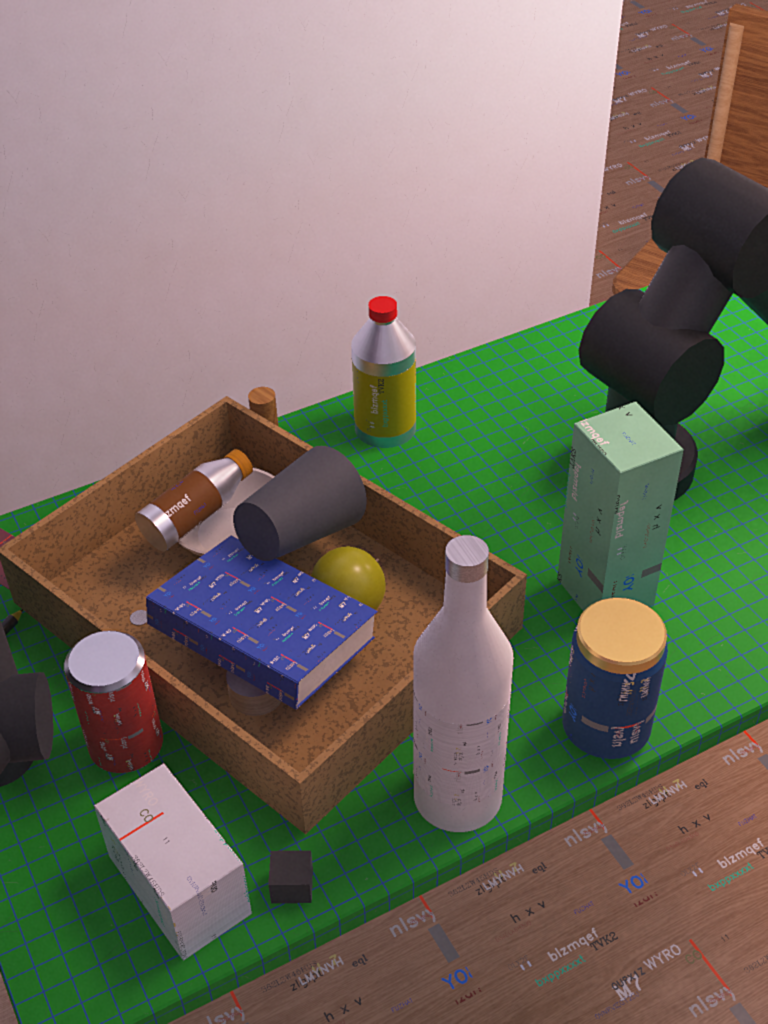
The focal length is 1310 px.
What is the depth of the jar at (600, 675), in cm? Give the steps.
Actual size ≈ 7.7 cm
Opposite edges: (568, 669), (660, 687)
Size in pixels = √((660 - 568)² + (687 - 669)²) = 94 px
Distance from the camera = focal length · actual size / size in pixels = 1310 · 7.7 / 94 = 107.3 cm
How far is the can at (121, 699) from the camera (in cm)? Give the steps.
Actual size ≈ 6.5 cm
Opposite edges: (77, 713), (152, 690)
Size in pixels = √((152 - 77)² + (713 - 690)²) = 78 px
Distance from the camera = focal length · actual size / size in pixels = 1310 · 6.5 / 78 = 109.2 cm
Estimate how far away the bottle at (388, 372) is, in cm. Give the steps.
Actual size ≈ 6.7 cm
Opposite edges: (352, 372), (415, 372)
Size in pixels = 415 - 352 = 63 px
Distance from the camera = focal length · actual size / size in pixels = 1310 · 6.7 / 63 = 139.3 cm
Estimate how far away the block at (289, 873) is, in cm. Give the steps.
Actual size ≈ 4.0 cm
Opposite edges: (289, 851), (291, 902)
Size in pixels = √((291 - 289)² + (902 - 851)²) = 51 px
Distance from the camera = focal length · actual size / size in pixels = 1310 · 4.0 / 51 = 102.7 cm
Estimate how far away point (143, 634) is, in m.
1.260
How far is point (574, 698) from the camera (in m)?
1.120
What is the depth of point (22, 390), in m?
1.645
